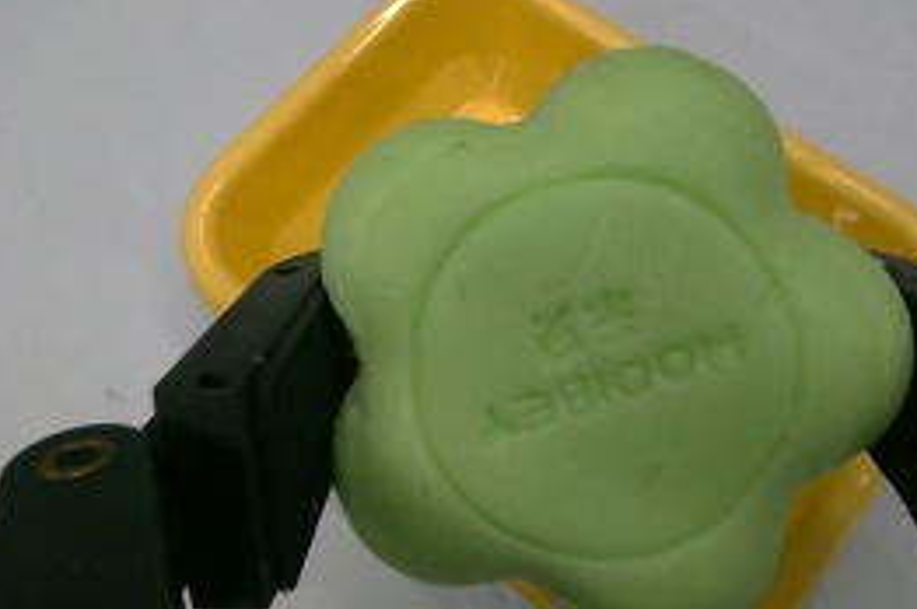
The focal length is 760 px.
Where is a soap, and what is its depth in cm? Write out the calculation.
Pixel: (631, 334)
Edge pixels: (419, 123), (758, 594)
Size in pixels = √((758 − 419)² + (594 − 123)²) = 580 px
True size ≈ 5.8 cm
Distance = focal length × true size ÷ size in pixels = 760 × 5.8 ÷ 580 = 7.6 cm
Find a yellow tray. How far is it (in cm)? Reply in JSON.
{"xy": [477, 36], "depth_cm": 17.0}
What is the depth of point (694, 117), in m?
0.072
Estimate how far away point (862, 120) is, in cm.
18.2
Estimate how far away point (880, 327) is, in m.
0.077
